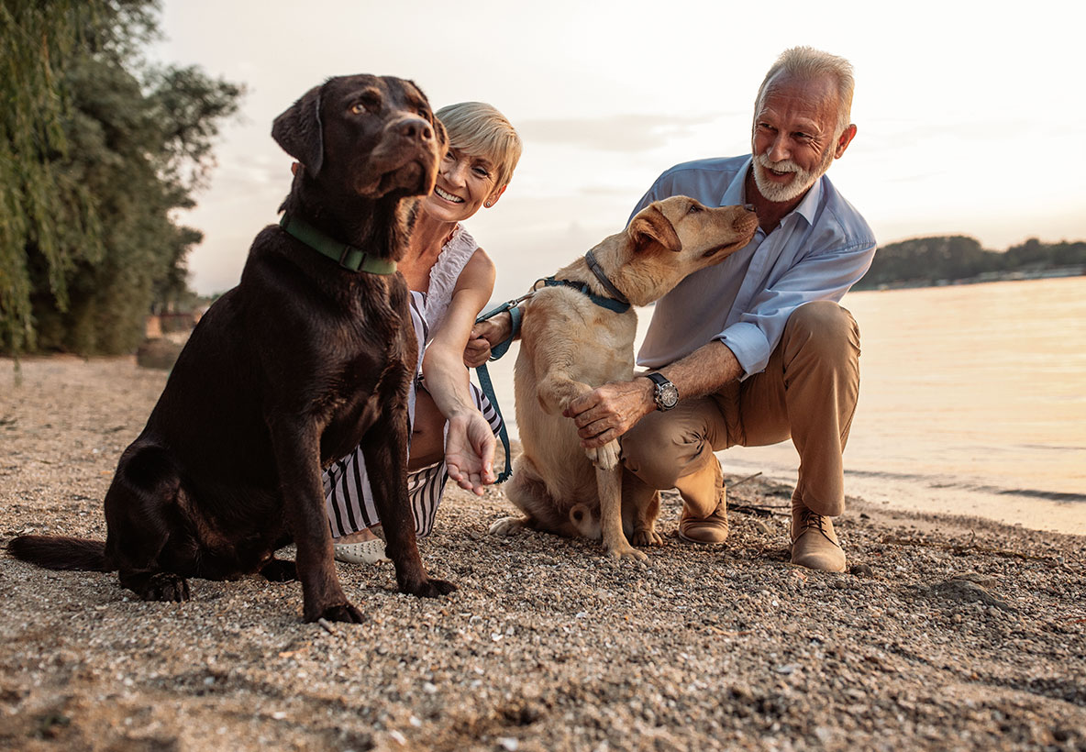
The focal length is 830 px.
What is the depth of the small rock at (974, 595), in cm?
309.6
